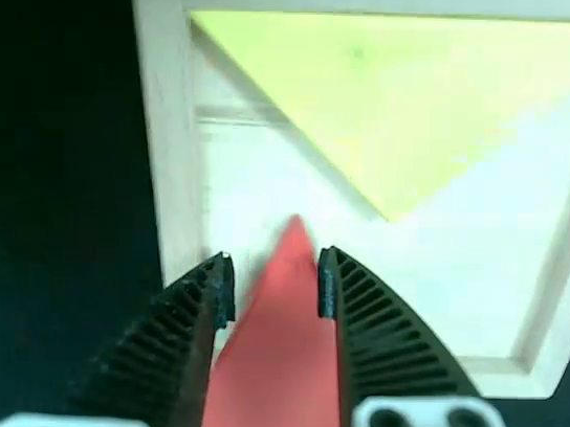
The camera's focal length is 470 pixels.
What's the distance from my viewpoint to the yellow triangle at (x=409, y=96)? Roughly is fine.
12 cm

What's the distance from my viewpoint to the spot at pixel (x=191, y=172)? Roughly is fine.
13 cm

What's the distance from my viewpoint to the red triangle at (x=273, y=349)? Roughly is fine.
15 cm

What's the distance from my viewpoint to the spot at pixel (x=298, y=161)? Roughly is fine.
13 cm

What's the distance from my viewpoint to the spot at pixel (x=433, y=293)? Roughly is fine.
16 cm

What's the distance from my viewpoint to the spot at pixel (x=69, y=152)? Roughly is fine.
13 cm

